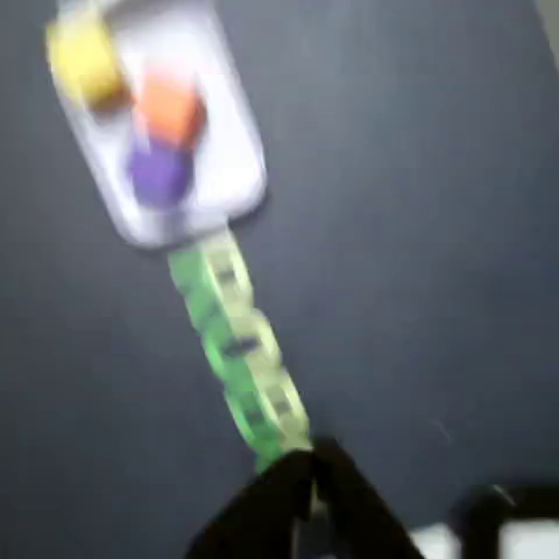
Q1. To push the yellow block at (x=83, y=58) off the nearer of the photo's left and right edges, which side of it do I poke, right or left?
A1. right

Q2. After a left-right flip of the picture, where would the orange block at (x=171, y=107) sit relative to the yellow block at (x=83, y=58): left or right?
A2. left

